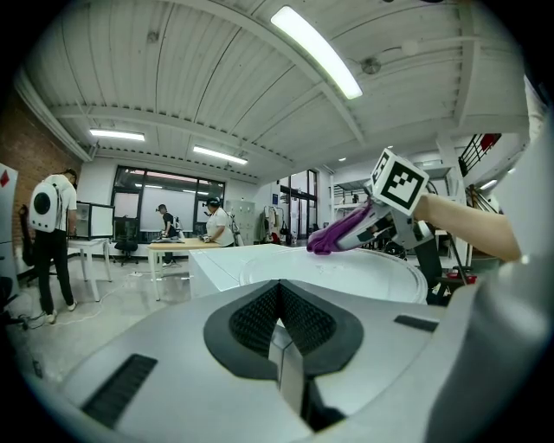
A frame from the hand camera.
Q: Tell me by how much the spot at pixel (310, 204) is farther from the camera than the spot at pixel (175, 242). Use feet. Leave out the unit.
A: 14
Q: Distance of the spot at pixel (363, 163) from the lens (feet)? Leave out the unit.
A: 17
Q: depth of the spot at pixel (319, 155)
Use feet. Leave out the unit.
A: 10
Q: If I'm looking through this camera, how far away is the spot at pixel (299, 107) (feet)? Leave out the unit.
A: 6
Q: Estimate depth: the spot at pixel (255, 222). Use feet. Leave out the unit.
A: 16
